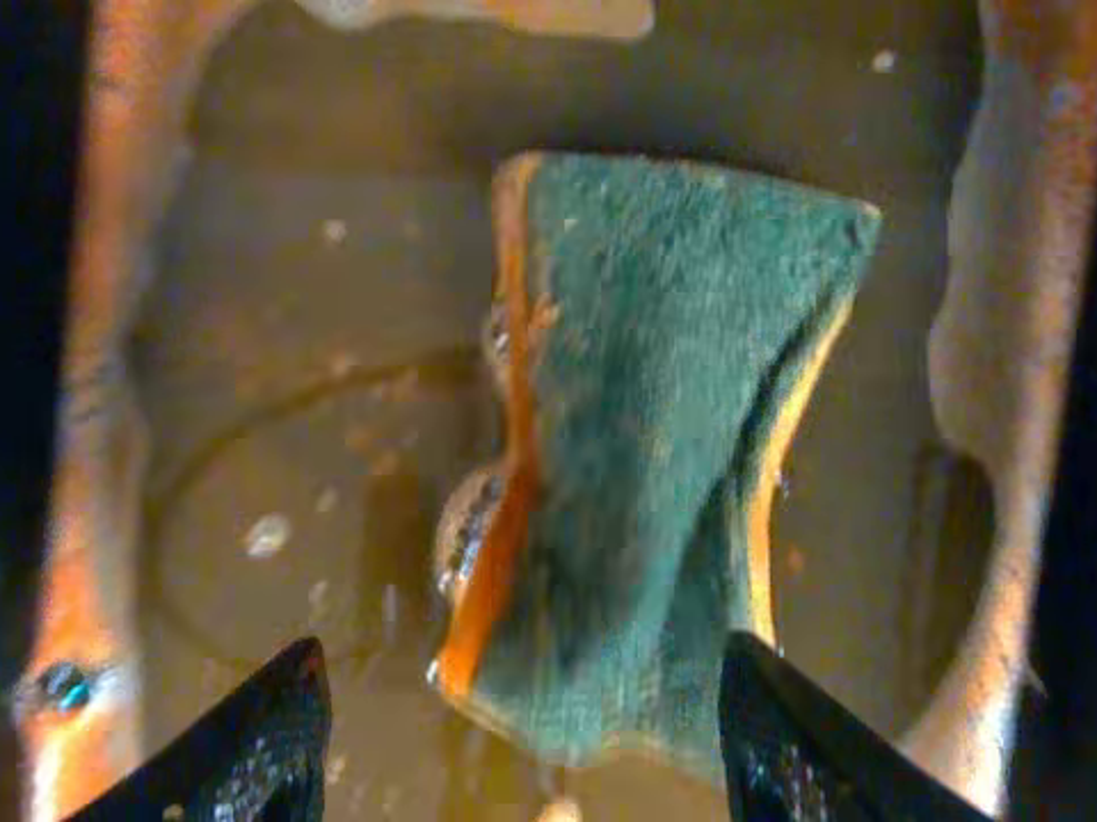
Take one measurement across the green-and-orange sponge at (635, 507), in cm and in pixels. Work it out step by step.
Real size ≈ 10.2 cm
Endpoints: (593, 761), (693, 162)
Apparent size = √((693 − 593)² + (761 − 162)²) = 607 px
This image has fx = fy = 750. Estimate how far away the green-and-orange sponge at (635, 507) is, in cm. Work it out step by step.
Distance = focal length × real size ÷ apparent size = 750 × 10.2 ÷ 607 = 12.6 cm
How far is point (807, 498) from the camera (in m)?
0.137
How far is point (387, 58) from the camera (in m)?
0.134
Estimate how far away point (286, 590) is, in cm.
13.8
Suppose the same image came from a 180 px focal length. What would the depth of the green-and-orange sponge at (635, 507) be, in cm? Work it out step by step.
Distance = focal length × real size ÷ apparent size = 180 × 10.2 ÷ 607 = 3.0 cm
